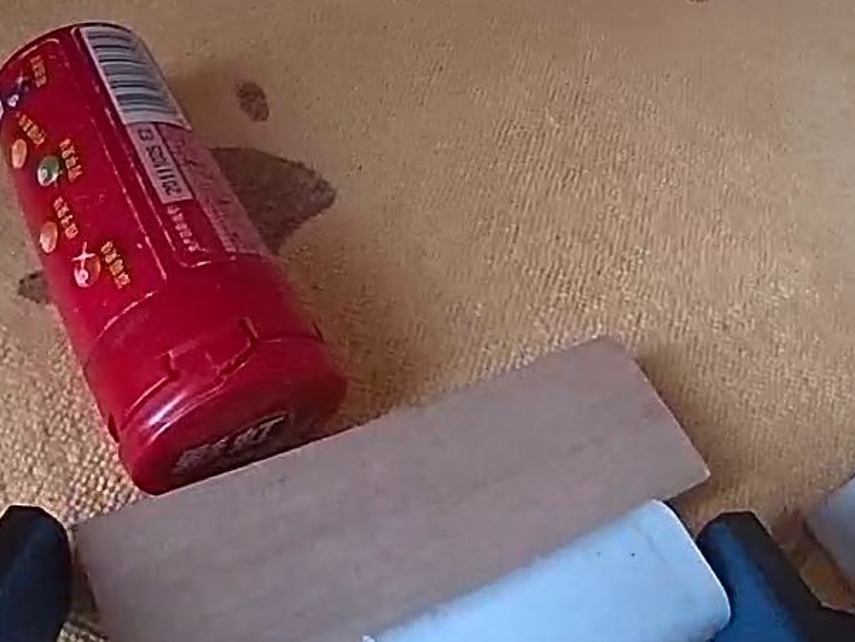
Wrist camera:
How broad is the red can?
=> 3.2 cm
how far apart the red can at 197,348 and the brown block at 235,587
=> 3.2 cm
